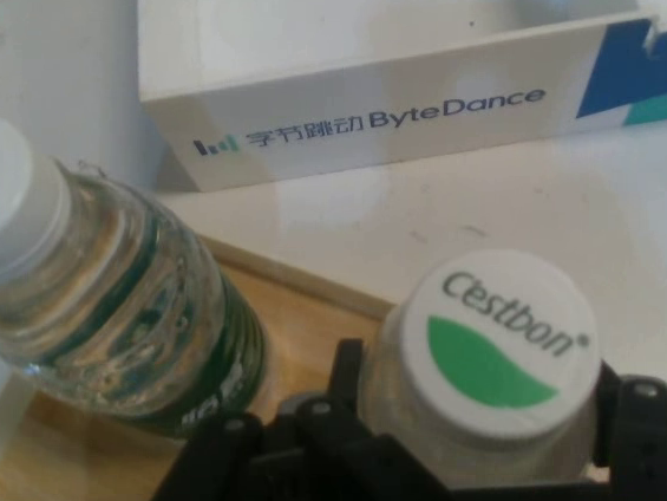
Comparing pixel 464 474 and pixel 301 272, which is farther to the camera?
pixel 301 272

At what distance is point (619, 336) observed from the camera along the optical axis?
0.990 feet

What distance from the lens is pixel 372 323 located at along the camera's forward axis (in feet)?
1.019

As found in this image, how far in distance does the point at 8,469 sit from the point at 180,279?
6.73 inches

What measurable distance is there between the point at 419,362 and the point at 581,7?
263 mm

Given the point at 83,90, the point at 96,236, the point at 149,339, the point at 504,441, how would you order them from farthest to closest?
the point at 83,90 > the point at 149,339 > the point at 96,236 > the point at 504,441

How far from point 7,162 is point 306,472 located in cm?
8.3

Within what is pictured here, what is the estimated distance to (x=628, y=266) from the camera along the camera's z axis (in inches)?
12.31

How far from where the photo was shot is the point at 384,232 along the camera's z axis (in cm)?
33.1

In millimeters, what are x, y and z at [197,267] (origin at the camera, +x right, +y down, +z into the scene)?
(-39, 5, 203)

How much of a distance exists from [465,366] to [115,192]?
9.8 centimetres

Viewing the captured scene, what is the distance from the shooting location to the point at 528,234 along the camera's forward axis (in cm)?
32.3

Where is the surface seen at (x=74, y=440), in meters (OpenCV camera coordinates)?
(-0.110, 0.081, 0.307)

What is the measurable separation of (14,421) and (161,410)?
0.131 m

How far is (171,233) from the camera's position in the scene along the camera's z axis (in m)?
0.194

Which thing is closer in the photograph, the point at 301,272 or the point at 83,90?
the point at 301,272

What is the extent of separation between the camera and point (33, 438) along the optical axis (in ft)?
1.014

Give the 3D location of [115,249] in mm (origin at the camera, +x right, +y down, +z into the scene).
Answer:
(-52, 0, 169)

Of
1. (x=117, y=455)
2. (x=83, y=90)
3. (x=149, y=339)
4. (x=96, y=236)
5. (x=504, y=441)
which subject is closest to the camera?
(x=504, y=441)

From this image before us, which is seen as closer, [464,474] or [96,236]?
[464,474]

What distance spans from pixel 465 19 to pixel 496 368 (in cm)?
27.4

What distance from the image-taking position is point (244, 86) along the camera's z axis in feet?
0.906

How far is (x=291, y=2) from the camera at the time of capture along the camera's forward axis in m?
0.381
